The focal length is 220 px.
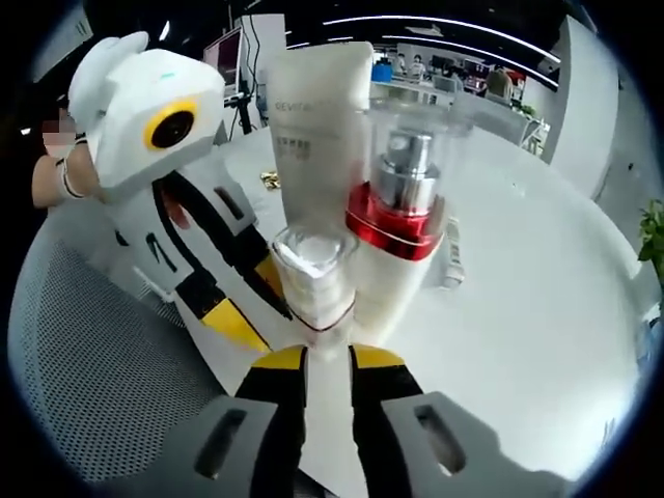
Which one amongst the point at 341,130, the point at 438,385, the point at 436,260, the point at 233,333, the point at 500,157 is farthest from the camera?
the point at 500,157

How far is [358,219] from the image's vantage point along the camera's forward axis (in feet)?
0.260

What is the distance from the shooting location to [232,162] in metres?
0.425

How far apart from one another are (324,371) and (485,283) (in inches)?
7.47

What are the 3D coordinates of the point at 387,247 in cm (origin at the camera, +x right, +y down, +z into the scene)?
(2.1, -0.1, 7.6)

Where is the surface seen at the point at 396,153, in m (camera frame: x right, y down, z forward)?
(0.021, -0.030, 0.062)

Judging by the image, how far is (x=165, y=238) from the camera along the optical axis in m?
0.094

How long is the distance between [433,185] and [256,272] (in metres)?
0.111

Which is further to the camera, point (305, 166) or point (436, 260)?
point (436, 260)

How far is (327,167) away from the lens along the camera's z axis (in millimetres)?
87

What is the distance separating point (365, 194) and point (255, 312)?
15.7 centimetres

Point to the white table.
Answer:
(540,259)

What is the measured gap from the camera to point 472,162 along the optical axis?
40.8cm

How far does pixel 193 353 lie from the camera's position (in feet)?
0.534

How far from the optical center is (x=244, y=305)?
7.58 inches

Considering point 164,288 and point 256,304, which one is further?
point 256,304

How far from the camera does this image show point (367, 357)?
0.306 feet

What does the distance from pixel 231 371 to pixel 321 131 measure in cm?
18.4
